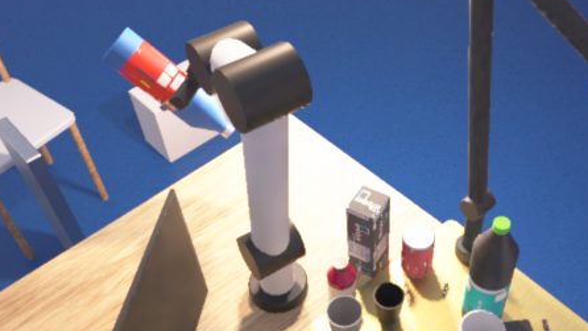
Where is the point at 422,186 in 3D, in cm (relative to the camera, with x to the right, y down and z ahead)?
(55.1, 9.0, 282.1)

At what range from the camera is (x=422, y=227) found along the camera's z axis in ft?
4.747

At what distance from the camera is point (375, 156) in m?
2.974

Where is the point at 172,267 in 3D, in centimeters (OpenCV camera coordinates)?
(-21.2, 17.9, 118.2)

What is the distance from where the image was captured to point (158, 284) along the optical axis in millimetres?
1127

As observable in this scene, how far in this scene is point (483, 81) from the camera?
3.873 ft

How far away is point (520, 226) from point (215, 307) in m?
1.579

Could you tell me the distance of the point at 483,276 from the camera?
124.3cm

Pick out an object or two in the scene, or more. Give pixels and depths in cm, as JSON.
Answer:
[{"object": "bottle", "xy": [491, 269], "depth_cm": 121.8}, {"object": "cup", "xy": [344, 315], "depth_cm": 138.1}]

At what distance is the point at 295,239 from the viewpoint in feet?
4.446

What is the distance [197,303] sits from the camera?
132.7cm

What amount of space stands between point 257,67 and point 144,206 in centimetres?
86.7

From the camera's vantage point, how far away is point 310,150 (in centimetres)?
180.6
